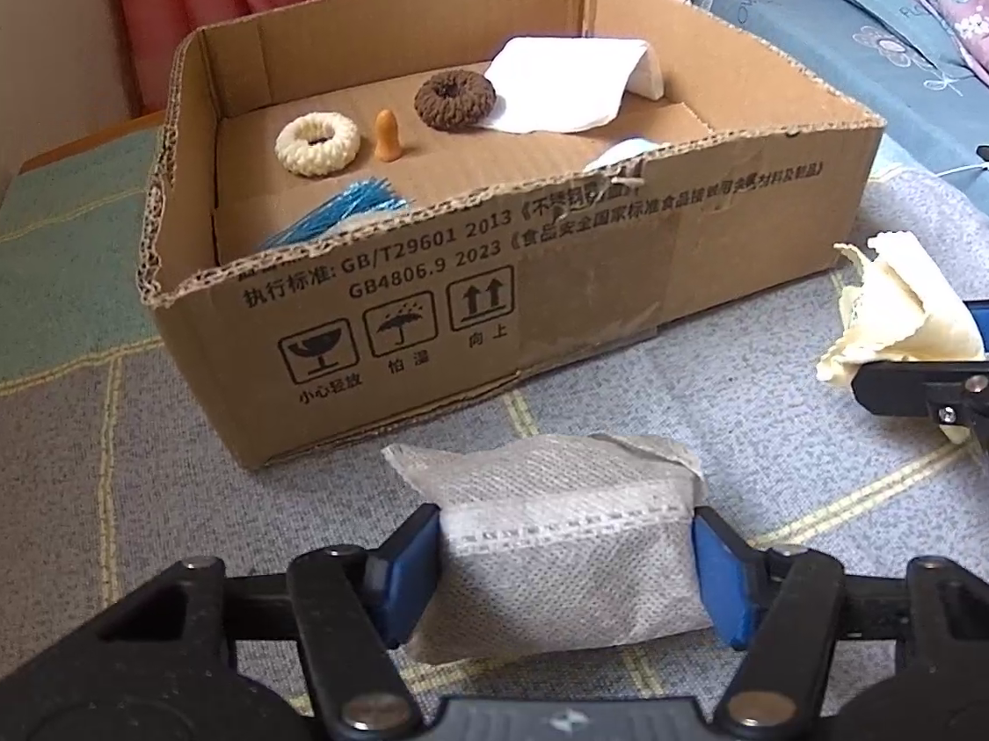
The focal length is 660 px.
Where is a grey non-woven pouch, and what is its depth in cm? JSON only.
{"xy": [568, 548], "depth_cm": 13.8}
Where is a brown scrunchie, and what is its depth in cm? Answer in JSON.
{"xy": [455, 99], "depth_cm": 30.4}
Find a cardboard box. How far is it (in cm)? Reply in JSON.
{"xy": [541, 284], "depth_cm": 19.5}
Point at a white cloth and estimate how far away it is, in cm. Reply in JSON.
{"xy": [568, 82], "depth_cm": 31.1}
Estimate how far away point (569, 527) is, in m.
0.140
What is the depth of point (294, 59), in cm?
32.6
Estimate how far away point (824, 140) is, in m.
0.208
